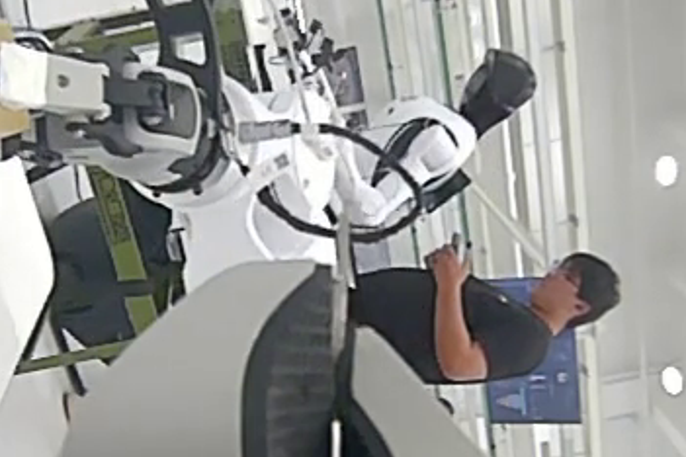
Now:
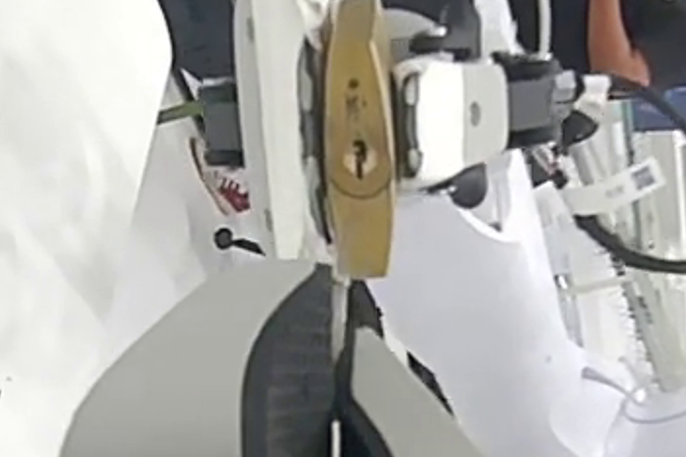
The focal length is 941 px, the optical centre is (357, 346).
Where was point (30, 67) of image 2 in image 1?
out of view
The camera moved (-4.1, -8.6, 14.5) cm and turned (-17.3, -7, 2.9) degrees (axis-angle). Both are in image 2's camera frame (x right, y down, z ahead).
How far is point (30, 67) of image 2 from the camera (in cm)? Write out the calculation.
Match in image 1: out of view, so can't triangulate
Depth ~ 42.1 cm
